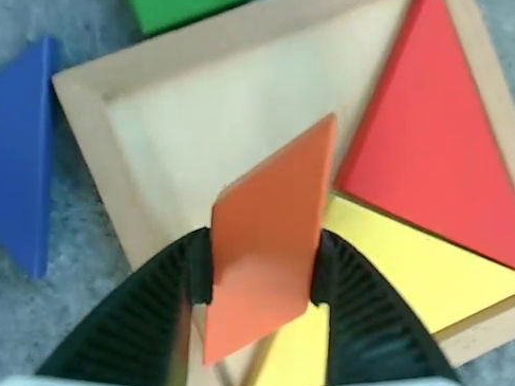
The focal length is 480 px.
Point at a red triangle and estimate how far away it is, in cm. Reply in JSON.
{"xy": [429, 155], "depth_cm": 14.0}
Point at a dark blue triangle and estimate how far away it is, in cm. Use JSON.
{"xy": [1, 155], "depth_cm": 12.2}
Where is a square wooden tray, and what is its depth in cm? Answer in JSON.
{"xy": [240, 30], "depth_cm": 13.3}
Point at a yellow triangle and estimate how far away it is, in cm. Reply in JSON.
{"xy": [419, 271], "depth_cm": 14.1}
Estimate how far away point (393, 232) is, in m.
0.140
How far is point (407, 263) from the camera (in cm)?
14.1
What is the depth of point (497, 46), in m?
0.154
